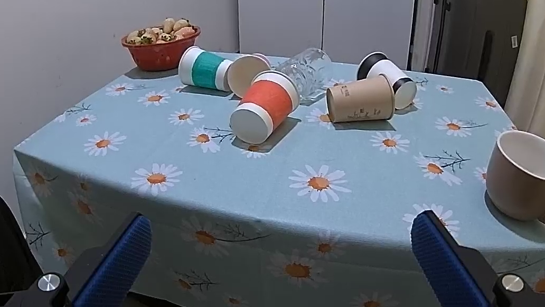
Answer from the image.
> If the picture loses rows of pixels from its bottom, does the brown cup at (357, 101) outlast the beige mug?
yes
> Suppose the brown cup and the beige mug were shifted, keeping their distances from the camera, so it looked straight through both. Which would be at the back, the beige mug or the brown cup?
the brown cup
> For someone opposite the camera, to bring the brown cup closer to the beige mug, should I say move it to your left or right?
left
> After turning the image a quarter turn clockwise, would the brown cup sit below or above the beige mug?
above
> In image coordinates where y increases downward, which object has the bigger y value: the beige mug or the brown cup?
the beige mug
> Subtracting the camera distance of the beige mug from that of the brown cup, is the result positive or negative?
positive
